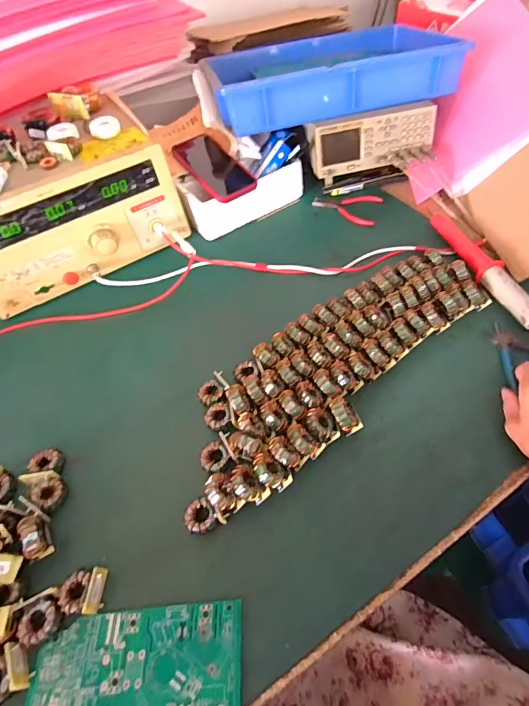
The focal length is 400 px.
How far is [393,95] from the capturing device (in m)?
0.62

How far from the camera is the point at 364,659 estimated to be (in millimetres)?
481

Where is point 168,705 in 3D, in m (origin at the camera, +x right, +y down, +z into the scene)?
(-0.074, 0.280, 0.342)

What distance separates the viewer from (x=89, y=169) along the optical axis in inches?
21.66

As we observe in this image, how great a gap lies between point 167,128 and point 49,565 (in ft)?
2.29

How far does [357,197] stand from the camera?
0.70 metres

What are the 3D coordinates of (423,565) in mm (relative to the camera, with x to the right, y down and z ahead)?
(152, 198, 372)

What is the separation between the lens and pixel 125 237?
0.63m

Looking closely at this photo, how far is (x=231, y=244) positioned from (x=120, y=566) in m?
0.48

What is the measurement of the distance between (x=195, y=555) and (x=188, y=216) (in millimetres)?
513

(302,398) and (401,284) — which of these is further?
(401,284)

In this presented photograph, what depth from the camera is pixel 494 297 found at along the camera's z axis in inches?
20.35

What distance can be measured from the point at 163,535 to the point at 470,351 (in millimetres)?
425

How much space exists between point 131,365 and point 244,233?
0.30 m

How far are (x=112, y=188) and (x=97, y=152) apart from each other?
5.3 cm

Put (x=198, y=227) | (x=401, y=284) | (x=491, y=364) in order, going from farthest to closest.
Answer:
(x=198, y=227)
(x=401, y=284)
(x=491, y=364)

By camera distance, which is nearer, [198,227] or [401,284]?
[401,284]

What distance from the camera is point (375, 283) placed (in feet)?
1.79

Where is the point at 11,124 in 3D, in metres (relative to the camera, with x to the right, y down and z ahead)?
(-0.372, -0.343, 0.613)

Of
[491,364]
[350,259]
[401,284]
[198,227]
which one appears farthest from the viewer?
[198,227]

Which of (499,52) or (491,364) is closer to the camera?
(491,364)

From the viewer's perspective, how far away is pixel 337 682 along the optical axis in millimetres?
481

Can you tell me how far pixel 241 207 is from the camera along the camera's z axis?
68.1 centimetres
